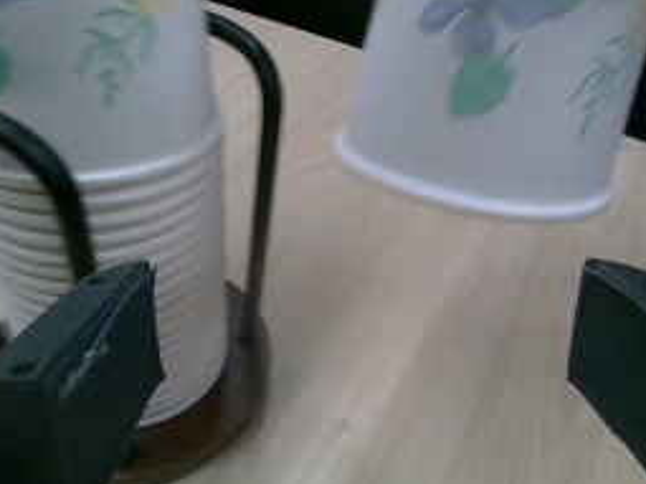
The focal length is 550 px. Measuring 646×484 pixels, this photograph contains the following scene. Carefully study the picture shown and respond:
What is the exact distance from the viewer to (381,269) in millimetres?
291

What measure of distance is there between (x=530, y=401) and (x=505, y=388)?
0.45 inches

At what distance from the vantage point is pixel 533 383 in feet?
0.80

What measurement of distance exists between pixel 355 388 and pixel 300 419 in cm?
2.9

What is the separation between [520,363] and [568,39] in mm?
176

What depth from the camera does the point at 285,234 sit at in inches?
11.88

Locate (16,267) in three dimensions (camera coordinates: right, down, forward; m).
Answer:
(-0.080, 0.007, 0.140)

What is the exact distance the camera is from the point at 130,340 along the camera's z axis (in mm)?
84

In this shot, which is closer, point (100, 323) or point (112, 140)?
point (100, 323)

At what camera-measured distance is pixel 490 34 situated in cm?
11.3

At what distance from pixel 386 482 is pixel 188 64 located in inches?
6.09

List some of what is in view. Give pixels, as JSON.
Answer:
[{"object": "black wire holder", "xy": [264, 143]}]

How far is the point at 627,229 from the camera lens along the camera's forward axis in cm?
36.3

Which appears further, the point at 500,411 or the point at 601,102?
the point at 500,411

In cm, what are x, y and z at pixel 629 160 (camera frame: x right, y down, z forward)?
(24.7, -6.5, 44.7)

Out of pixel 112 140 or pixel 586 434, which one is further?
pixel 586 434

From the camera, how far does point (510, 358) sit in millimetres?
254

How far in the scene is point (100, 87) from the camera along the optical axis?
0.377 feet
